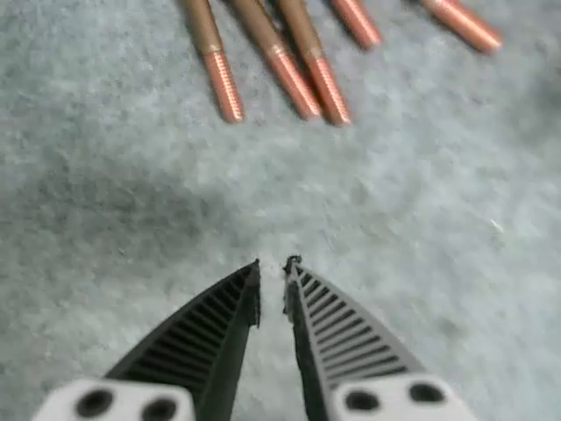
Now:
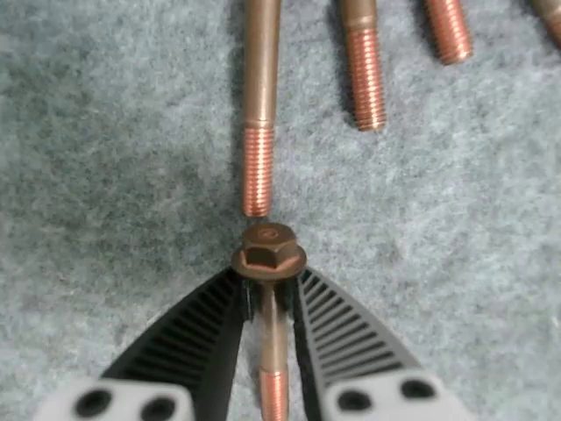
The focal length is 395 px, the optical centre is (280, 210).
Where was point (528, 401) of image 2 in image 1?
[493, 298]
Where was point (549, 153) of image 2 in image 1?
[465, 98]
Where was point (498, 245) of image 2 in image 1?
[440, 175]
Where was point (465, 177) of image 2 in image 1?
[405, 127]
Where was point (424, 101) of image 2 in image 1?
[363, 76]
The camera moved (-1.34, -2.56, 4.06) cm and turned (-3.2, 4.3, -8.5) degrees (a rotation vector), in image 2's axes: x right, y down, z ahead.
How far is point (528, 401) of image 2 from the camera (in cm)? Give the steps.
Match in image 1: (493, 298)
Lens distortion: small
Corrected for the turn = (493, 298) rotated by (3.2, -4.3, 8.5) degrees = (441, 299)
Parallax in y = 299 − 401 = -102 px
Pixels from centre = 299 − 210 = 89 px
Depth = (focal length × move down − pixels from centre × move ahead) / parallax = (395 × (-2.56) − 89 × 4.06) / (-102) = (-1011.2 − 361.34) / (-102) = -1372.54 / (-102) = 13.5 cm
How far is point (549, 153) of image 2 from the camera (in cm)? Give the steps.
Match in image 1: (465, 98)
Lens distortion: small
Corrected for the turn = (465, 98) rotated by (3.2, -4.3, 8.5) degrees = (448, 104)
Parallax in x = 448 − 549 = -101 px
Pixels from centre = 448 − 280 = 168 px
Depth = (focal length × move right − pixels from centre × move ahead) / parallax = (395 × (-1.34) − 168 × 4.06) / (-101) = (-529.3 − 682.08) / (-101) = -1211.38 / (-101) = 12.0 cm
